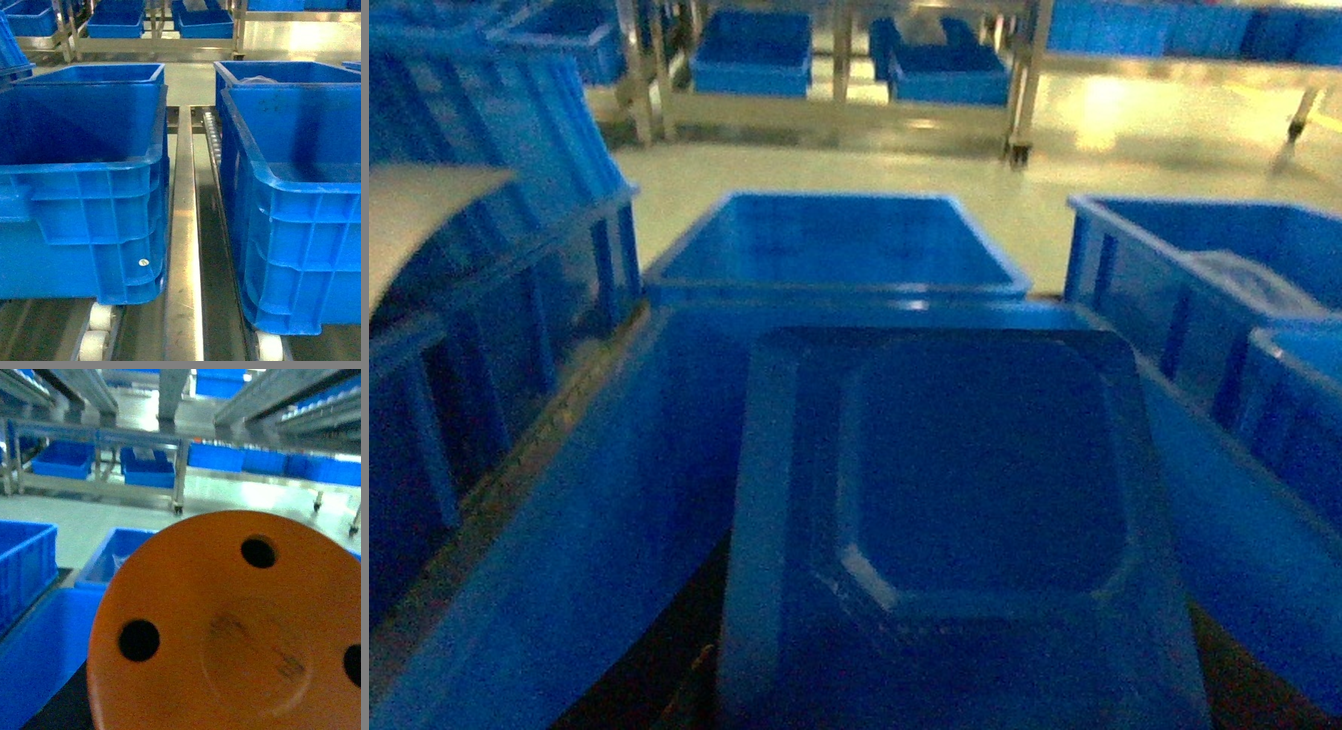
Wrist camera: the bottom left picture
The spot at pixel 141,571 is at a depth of 3.1 inches.
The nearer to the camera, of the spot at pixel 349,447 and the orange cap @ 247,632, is the orange cap @ 247,632.
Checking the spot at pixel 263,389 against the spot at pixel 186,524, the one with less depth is the spot at pixel 186,524.
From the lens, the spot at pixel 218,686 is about 2.7 inches away.
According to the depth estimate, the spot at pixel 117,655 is 2.7 inches from the camera.
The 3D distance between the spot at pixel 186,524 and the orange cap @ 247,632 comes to 1.3 inches.
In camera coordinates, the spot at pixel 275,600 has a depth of 3.1 inches.
